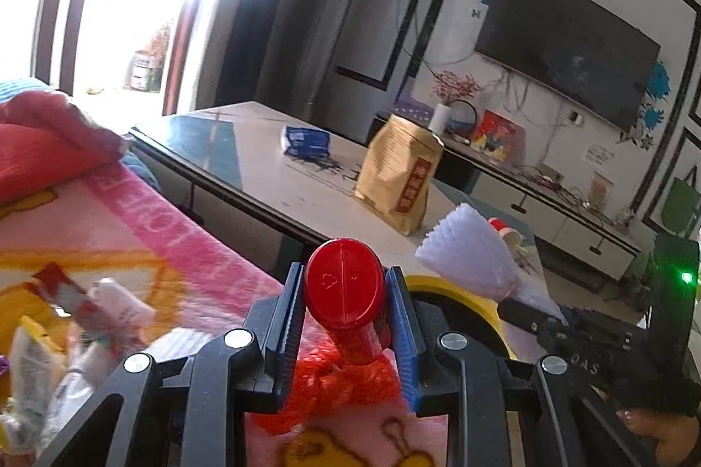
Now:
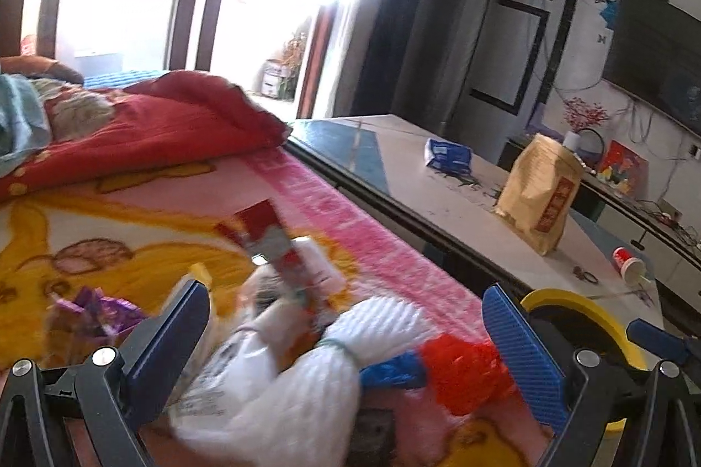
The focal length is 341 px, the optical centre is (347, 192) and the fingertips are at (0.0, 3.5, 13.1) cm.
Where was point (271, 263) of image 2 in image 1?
[72, 314]
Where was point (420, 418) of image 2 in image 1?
[252, 435]
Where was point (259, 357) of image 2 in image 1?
[83, 397]
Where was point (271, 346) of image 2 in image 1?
[93, 383]
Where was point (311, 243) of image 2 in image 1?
[116, 282]
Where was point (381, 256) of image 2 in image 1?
[209, 271]
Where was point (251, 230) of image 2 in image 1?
[48, 287]
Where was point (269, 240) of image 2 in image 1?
[64, 296]
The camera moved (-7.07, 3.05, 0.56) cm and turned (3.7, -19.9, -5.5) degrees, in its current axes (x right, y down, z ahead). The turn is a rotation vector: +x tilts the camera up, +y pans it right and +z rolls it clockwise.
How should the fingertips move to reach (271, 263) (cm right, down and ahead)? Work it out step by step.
Same point in image 1: (72, 314)
Lens distortion: too large to triangulate
Depth: about 17.6 cm
Right of the camera: about -4.0 cm
Down from the camera: about 3.8 cm
From the fingertips = (right, down, depth) - fingertips = (-4.0, 3.8, 17.6) - (0.0, 3.5, 13.1) = (-4.0, 0.3, 4.5) cm
Would the fingertips close on that exact spot? no
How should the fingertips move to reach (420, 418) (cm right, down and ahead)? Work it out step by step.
Same point in image 1: (252, 435)
Lens distortion: too large to triangulate
Depth: about 19.9 cm
Right of the camera: about 5.2 cm
Down from the camera: about 16.0 cm
From the fingertips = (right, down, depth) - fingertips = (5.2, 16.0, 19.9) - (0.0, 3.5, 13.1) = (5.2, 12.5, 6.8) cm
Would the fingertips close on that exact spot? no
